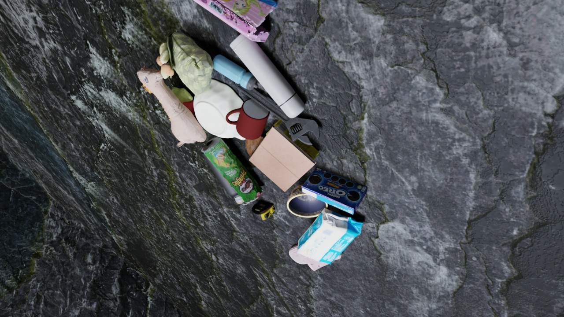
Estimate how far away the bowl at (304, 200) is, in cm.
112.9
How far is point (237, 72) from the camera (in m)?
0.99
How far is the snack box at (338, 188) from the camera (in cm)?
104.1
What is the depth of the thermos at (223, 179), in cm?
130.4
